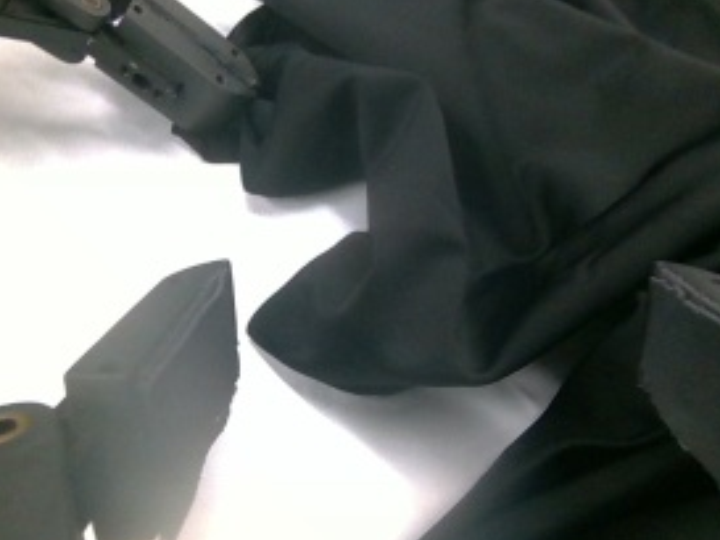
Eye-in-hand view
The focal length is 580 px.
> What's the range from the camera to the point at (80,383) (centimetres)?
6.3 cm
> please estimate depth for the point at (605,101)
[centimetres]
13.5 cm
> What distance is the point at (586,209) from the camera at (centimetres)?
12.1 cm
> From the point at (586,209), how far is the point at (80,383) (centimetres)?
10.1 cm
> Guess how far the point at (141,351) is from the lens. [centimetres]
6.8 cm
